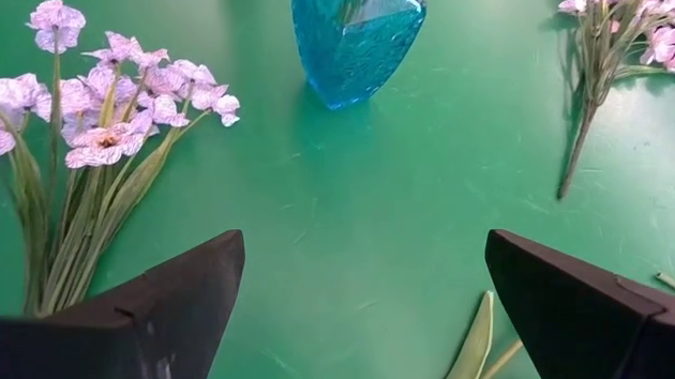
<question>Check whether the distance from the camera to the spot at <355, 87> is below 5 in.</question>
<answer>No</answer>
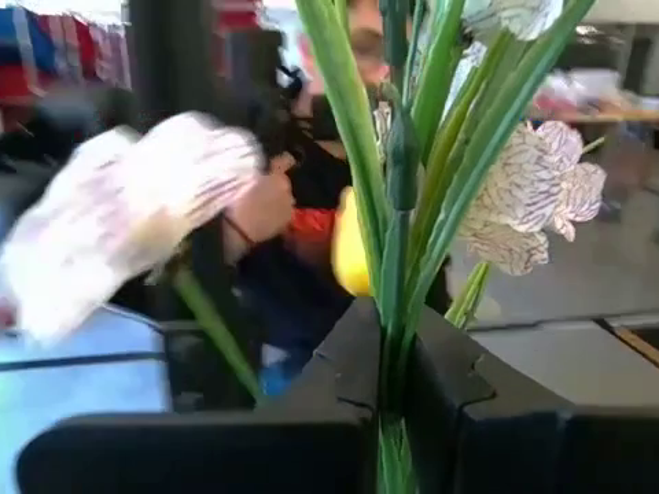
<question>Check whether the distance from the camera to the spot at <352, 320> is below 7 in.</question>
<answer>Yes</answer>
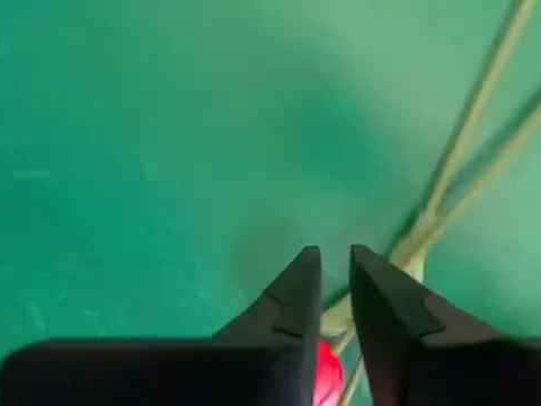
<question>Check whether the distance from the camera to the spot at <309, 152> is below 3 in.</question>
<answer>No</answer>
